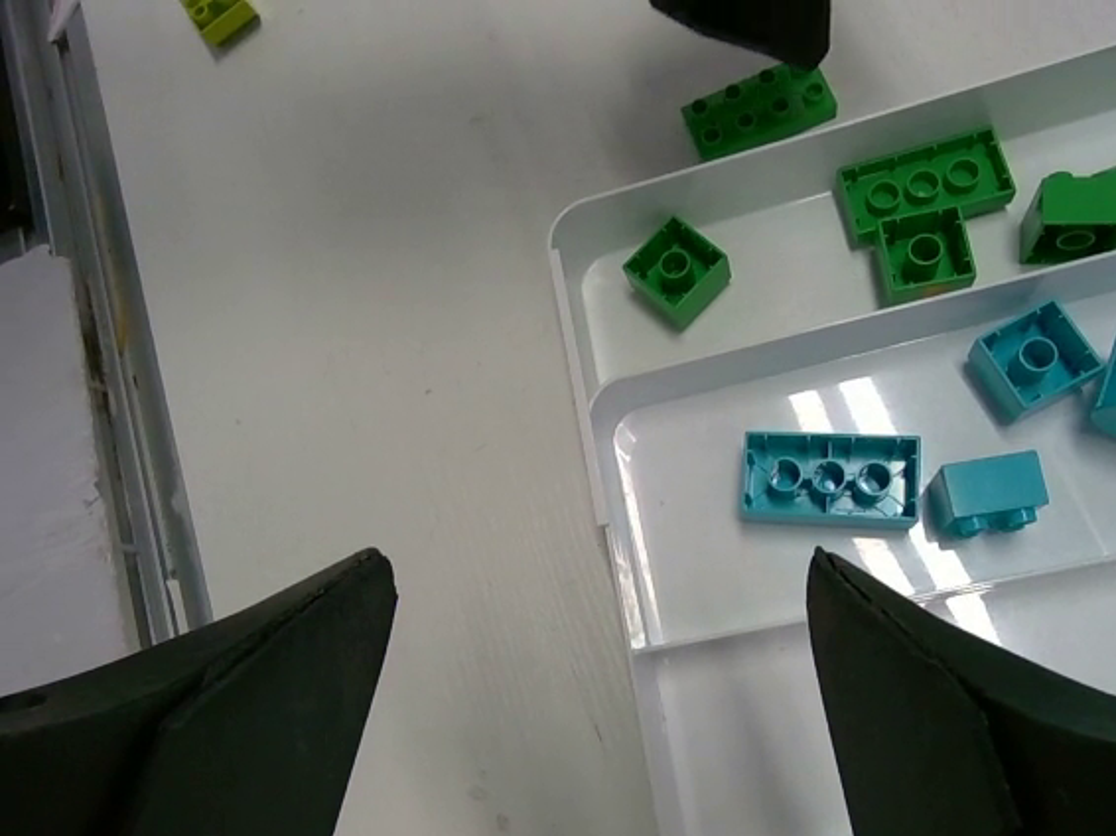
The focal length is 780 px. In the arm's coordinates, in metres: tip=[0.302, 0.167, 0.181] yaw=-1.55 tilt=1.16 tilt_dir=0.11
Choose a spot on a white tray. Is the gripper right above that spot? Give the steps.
White tray: pixel (789, 750)
Where the gripper would land: (696, 632)
Gap right in the picture ≈ 0.034 m
Gap up in the picture ≈ -0.044 m
Picture right, in the arm's axes = (cos(yaw), sin(yaw)) = (cos(-1.55), sin(-1.55)) = (0.021, -1.000)
Picture up, in the arm's axes = (-sin(yaw), cos(yaw)) = (1.000, 0.021)
Move = gap right × picture right + gap up × picture up = 0.034 × (0.021, -1.000) + (-0.044) × (1.000, 0.021) = (-0.043, -0.035) m
Goal = tip + move = (0.302, 0.167) + (-0.043, -0.035) = (0.259, 0.132) m
Distance to move = √((-0.043)² + (-0.035)²) = 0.055 m
Lined up (within 0.02 m)? 0.055 ≥ 0.02, so no
